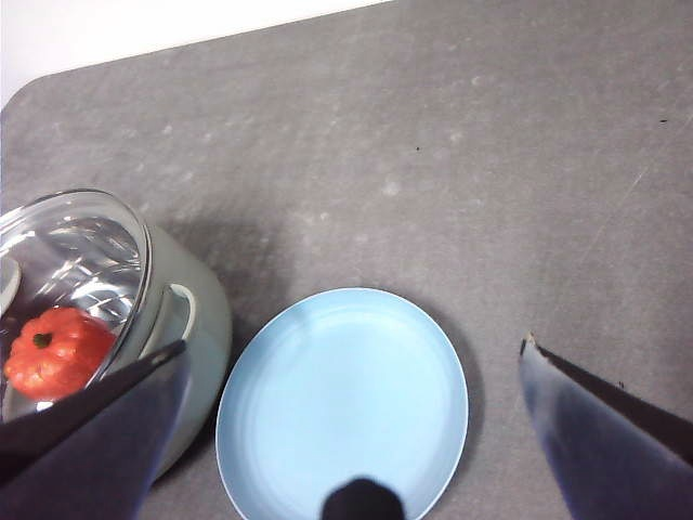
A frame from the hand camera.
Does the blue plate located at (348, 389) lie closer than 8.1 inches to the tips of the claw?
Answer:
No
